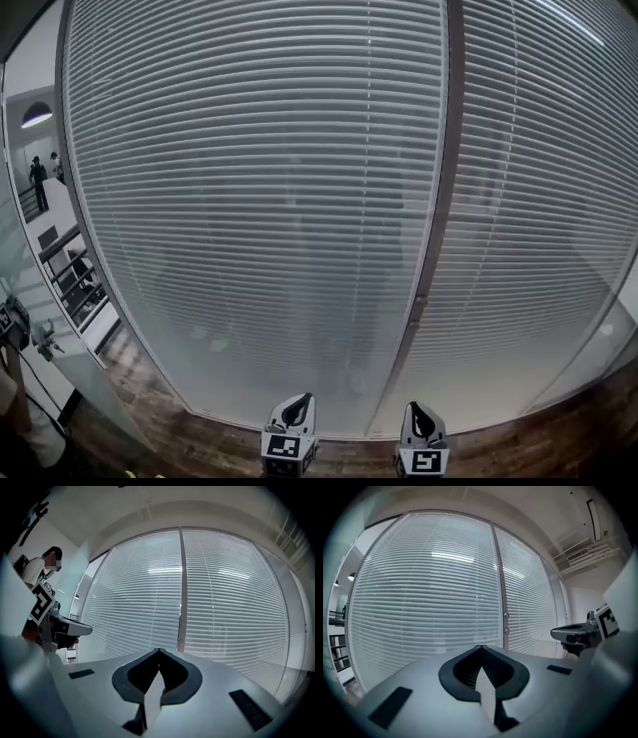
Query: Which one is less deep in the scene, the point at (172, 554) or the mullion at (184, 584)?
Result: mullion at (184, 584)
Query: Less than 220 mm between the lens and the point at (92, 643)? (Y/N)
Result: N
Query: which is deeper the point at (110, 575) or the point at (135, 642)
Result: point at (110, 575)
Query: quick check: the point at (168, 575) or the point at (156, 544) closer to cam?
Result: point at (168, 575)
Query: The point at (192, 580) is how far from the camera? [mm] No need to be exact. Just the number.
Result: 399
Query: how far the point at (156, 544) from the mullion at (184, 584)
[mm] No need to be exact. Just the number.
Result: 558
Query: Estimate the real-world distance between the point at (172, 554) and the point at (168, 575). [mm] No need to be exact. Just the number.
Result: 224
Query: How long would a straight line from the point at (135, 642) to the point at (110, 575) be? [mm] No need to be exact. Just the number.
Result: 660
